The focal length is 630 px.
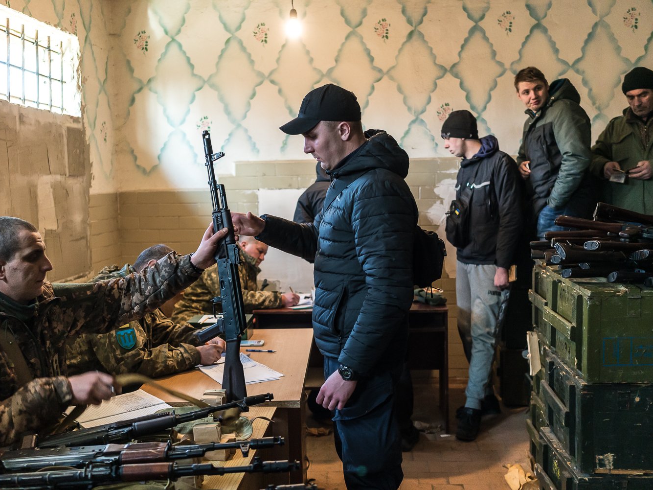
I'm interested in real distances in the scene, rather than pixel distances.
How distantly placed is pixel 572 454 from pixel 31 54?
360 cm

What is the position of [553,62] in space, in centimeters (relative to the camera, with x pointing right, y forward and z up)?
(166, 457, 133)

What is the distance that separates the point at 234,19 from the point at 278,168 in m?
1.17

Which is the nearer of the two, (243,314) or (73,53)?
(243,314)

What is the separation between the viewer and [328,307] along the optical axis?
223cm

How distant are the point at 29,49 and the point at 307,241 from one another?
2345mm

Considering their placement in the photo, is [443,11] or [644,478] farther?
[443,11]

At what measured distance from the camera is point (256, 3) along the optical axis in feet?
15.5

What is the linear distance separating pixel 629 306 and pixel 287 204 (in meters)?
3.12

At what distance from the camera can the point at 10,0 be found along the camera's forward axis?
3380 millimetres

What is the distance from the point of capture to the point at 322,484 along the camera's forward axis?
328cm

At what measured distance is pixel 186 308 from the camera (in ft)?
12.8

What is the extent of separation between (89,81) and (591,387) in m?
3.83

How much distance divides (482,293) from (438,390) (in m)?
1.12

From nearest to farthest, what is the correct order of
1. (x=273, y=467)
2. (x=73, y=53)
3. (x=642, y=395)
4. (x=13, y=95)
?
(x=273, y=467) < (x=642, y=395) < (x=13, y=95) < (x=73, y=53)

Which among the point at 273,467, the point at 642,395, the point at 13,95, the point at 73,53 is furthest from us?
the point at 73,53

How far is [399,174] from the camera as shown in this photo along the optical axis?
2.26 m

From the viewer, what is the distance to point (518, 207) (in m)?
3.77

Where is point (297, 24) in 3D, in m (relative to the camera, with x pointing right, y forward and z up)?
(-0.22, 4.69, 1.65)

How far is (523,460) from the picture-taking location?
3509 millimetres

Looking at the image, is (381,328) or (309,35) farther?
(309,35)

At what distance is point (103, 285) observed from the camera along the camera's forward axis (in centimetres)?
220

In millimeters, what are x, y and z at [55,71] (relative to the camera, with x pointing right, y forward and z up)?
(-1752, 4056, 1119)
